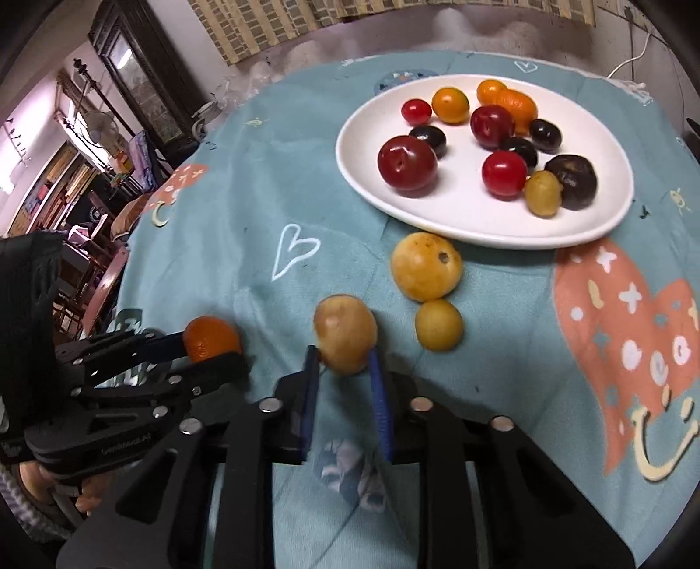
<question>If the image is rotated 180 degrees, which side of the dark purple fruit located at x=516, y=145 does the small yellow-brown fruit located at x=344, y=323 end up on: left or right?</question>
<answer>right</answer>
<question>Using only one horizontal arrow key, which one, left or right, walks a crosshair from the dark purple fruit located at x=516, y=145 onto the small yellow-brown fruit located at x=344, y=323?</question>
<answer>left</answer>
